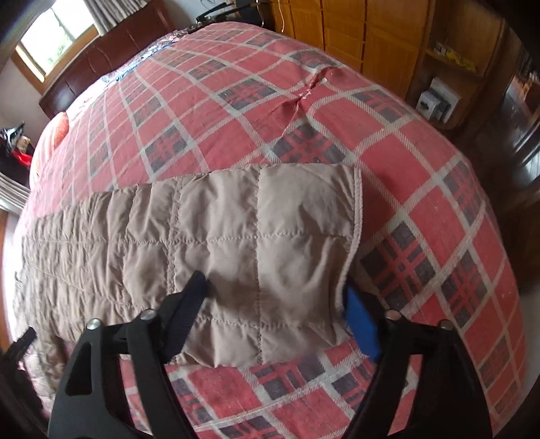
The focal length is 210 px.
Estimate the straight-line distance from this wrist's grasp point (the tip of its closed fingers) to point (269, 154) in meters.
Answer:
0.081

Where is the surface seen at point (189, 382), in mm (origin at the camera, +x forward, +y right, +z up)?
(100, -56, -108)

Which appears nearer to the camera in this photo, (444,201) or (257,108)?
(444,201)

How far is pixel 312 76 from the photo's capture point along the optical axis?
14.7 centimetres

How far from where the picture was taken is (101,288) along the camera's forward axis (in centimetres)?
11.6

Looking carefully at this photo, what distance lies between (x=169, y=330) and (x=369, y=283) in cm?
9.9

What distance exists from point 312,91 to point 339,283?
0.141 meters

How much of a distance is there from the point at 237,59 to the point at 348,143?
0.559 feet

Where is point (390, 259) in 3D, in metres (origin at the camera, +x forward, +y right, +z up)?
(0.101, 0.066, -0.021)

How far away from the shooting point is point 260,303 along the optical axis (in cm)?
9.8

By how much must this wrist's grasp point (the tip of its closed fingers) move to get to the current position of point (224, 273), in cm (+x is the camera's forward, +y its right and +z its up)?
(-2.4, -2.6, 0.9)

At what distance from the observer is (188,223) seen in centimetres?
11.7

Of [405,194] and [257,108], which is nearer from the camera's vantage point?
[405,194]

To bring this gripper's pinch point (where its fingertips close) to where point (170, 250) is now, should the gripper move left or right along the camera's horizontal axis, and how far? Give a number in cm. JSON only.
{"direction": "left", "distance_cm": 6.3}

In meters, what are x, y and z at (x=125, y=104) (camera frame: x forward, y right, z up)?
(0.205, -0.209, 0.167)

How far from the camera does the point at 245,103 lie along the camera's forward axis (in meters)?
0.149

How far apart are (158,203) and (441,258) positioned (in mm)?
184

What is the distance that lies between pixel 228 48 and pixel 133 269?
0.272m

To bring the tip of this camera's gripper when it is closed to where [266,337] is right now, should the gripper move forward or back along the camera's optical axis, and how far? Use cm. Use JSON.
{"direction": "back", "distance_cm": 3.7}

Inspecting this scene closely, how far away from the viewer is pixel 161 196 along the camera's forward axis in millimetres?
126

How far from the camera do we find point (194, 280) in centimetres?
9.6

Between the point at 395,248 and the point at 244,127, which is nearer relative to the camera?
the point at 395,248

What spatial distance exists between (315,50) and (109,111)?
1.003ft

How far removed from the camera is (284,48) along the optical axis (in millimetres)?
172

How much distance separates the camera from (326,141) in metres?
0.127
